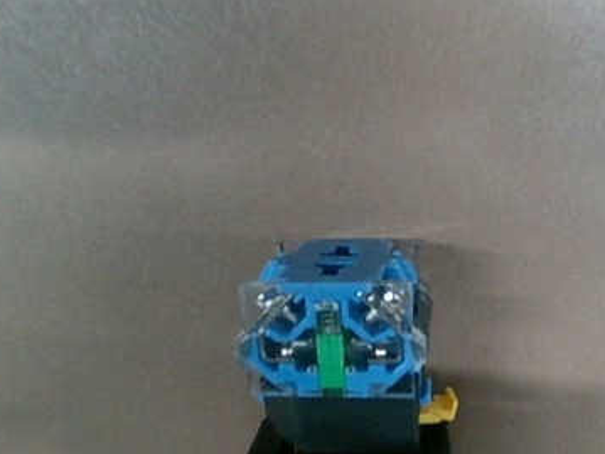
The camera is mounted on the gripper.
the yellow-capped black button at [336, 356] range from camera (inches) = 5
range to the spot at pixel [530, 135] (inches) = 5
the spot at pixel [364, 259] z-depth (inches) = 5
viewer distance to the spot at pixel [567, 19] (inches) = 5
the spot at pixel [165, 12] z-depth (inches) = 5
